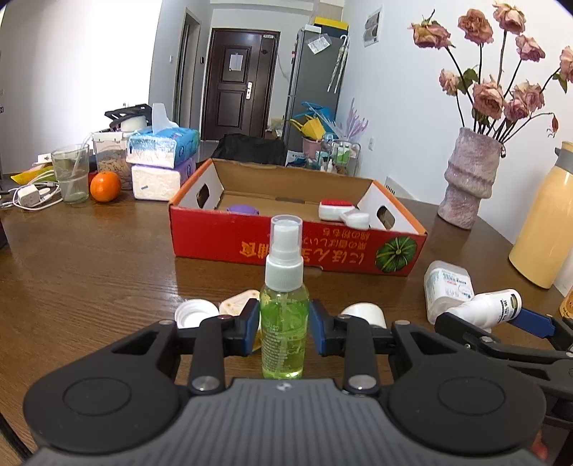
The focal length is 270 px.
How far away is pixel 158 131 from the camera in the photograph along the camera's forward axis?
41.2cm

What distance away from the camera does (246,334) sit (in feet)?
0.33

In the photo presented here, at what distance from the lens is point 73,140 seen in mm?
2161

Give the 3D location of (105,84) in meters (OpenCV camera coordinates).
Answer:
(-1.839, -1.587, 1.934)

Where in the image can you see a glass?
[70, 172]

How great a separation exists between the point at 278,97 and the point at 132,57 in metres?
2.71

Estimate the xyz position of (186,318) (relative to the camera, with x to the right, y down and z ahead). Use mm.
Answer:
(-91, 73, 228)

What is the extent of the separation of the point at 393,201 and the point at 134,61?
2.77 m

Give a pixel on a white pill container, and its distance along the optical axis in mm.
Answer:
(446, 287), 269 mm

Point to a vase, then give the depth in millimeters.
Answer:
(469, 179), 501 millimeters

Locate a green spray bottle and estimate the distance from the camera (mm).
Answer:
[285,315], 143 mm

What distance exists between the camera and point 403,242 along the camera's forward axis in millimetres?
317

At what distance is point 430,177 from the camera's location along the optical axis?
1.10 metres

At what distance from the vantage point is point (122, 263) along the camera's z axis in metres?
0.29

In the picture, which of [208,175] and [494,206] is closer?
[208,175]

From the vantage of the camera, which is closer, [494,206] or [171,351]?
[171,351]

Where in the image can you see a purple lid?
(242,210)

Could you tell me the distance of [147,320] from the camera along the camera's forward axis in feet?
0.74

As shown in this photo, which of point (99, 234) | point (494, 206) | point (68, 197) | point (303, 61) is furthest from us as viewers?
point (303, 61)

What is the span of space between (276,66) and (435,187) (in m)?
3.90

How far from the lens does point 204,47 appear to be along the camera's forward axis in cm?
334.9

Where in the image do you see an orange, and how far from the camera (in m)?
(105, 186), 0.401 m

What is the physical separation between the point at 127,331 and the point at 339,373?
0.647 feet
